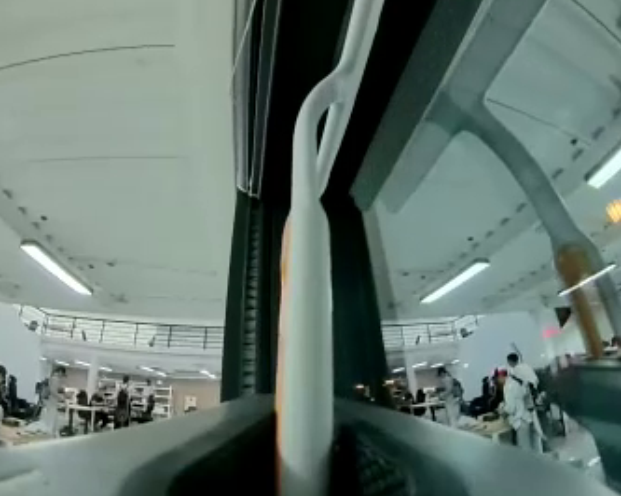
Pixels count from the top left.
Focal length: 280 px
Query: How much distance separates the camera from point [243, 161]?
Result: 16.3 in
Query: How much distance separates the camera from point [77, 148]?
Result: 56.6 in
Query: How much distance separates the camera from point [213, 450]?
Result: 2.5 in
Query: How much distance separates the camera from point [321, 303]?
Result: 3.7 in
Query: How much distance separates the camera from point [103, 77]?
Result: 43.5 in
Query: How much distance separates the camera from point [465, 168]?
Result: 71.9 in
